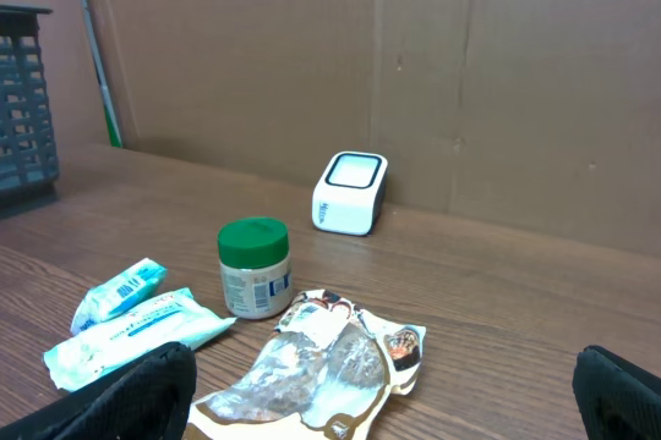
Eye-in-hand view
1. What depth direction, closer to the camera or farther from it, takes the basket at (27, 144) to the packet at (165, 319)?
closer
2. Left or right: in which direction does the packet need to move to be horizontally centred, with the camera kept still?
right
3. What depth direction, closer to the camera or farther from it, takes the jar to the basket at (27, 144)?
farther
